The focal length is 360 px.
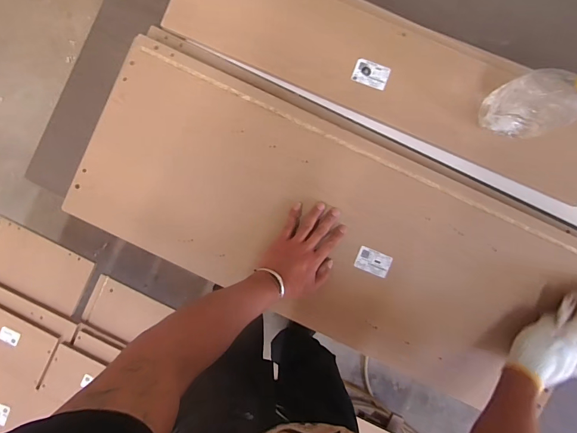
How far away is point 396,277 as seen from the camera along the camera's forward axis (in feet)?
2.158

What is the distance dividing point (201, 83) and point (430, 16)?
1.475 feet

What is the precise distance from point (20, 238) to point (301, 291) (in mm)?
920

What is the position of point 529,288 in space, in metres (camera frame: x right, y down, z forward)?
(0.417, 0.126, 0.647)

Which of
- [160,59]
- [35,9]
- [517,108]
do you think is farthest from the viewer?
[35,9]

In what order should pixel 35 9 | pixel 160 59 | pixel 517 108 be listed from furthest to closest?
pixel 35 9 > pixel 160 59 > pixel 517 108

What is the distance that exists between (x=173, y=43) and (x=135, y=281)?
958 millimetres

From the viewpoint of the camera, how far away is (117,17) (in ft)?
2.188

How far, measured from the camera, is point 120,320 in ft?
3.457

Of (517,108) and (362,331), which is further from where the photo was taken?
(362,331)

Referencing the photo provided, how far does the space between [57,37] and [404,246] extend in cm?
141.3

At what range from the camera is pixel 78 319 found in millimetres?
1039

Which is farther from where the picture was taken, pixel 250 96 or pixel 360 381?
pixel 360 381

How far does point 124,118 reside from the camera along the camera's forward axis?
0.622 metres

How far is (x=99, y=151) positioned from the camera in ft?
2.049

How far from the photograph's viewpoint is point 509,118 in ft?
1.925

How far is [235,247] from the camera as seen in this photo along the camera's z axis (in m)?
0.646

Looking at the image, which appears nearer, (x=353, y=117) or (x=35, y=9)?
(x=353, y=117)

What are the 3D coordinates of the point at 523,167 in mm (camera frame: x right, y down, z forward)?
(407, -86, 647)

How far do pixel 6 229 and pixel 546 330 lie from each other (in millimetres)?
1338

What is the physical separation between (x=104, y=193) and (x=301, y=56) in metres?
0.433

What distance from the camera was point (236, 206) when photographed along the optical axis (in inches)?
25.50

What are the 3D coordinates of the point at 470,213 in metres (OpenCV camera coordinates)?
(0.315, -0.006, 0.642)
